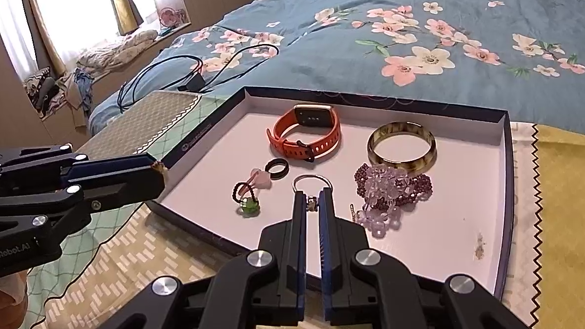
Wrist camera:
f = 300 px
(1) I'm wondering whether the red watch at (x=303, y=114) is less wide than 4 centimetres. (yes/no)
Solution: No
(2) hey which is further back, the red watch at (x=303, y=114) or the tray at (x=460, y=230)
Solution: Probably the red watch.
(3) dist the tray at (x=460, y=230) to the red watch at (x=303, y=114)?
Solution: 0.192 metres or so.
